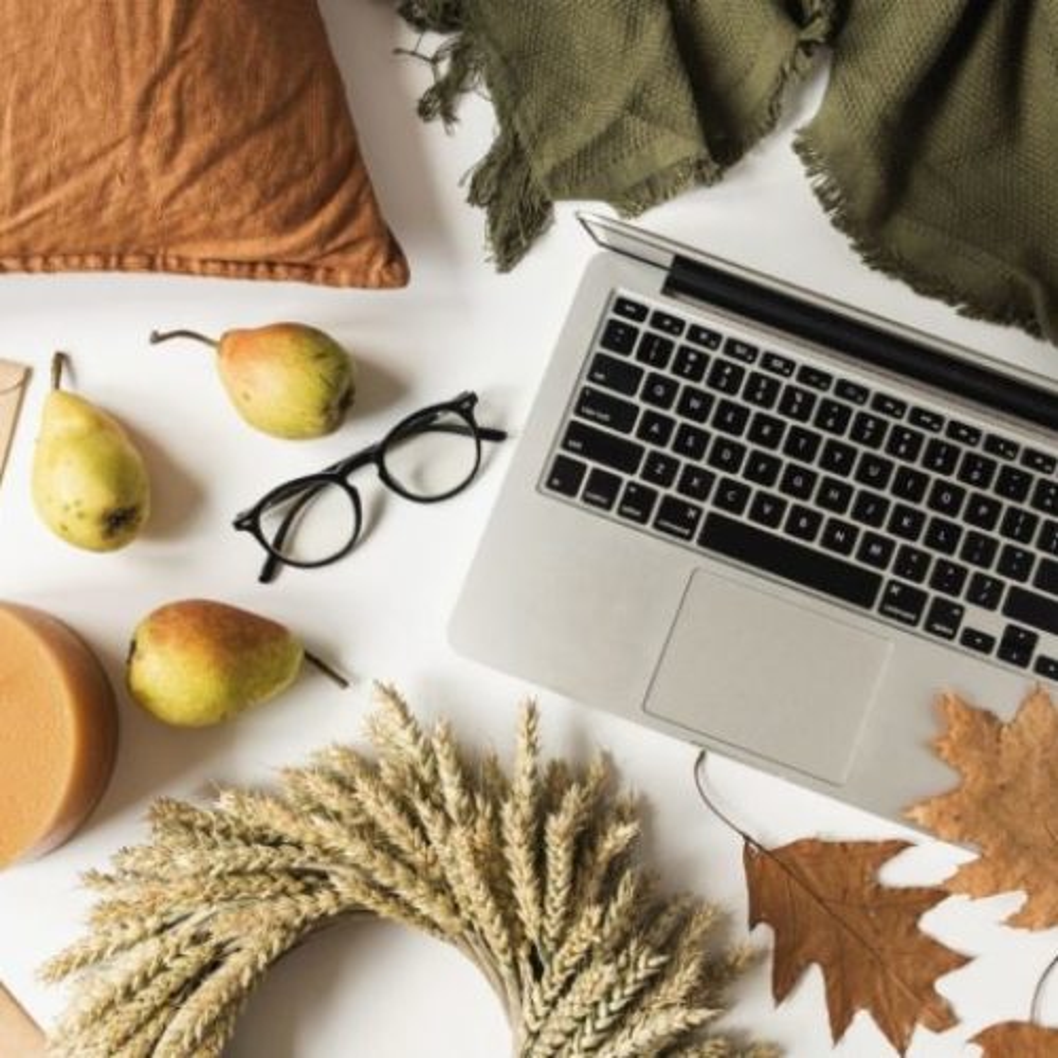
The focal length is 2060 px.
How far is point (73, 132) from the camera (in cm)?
95.4
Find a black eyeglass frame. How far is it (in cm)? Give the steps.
Location: (350, 489)
Endpoints: (257, 540), (475, 420)
Span in pixels = sqrt((475 - 257)^2 + (540 - 420)^2) = 249 px
True span: about 12.5 cm
Distance = focal length * true span / span in pixels = 2060 * 12.5 / 249 = 103.4 cm
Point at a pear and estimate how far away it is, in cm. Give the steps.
Location: (212, 663)
Endpoints: (128, 667), (333, 669)
Span in pixels = sqrt((333 - 128)^2 + (669 - 667)^2) = 205 px
True span: about 10.0 cm
Distance = focal length * true span / span in pixels = 2060 * 10.0 / 205 = 100.5 cm
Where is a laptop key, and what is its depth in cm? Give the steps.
Location: (790, 561)
Endpoints: (703, 527), (877, 593)
Span in pixels = sqrt((877 - 703)^2 + (593 - 527)^2) = 186 px
True span: about 9.2 cm
Distance = focal length * true span / span in pixels = 2060 * 9.2 / 186 = 101.9 cm
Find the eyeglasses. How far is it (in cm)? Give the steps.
Location: (337, 504)
Endpoints: (261, 544), (500, 430)
Span in pixels = sqrt((500 - 261)^2 + (544 - 430)^2) = 265 px
True span: about 13.4 cm
Distance = focal length * true span / span in pixels = 2060 * 13.4 / 265 = 104.2 cm
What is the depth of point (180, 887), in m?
0.974
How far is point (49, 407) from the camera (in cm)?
102.1
